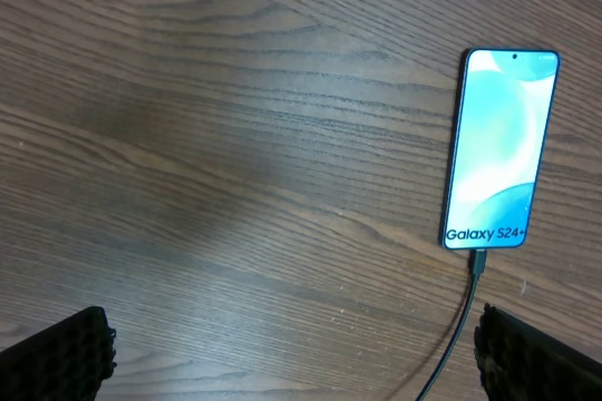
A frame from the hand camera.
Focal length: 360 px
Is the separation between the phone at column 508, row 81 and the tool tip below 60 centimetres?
yes
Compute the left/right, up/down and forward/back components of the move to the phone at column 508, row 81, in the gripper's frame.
right: 16.8 centimetres / up: 3.4 centimetres / forward: 21.1 centimetres
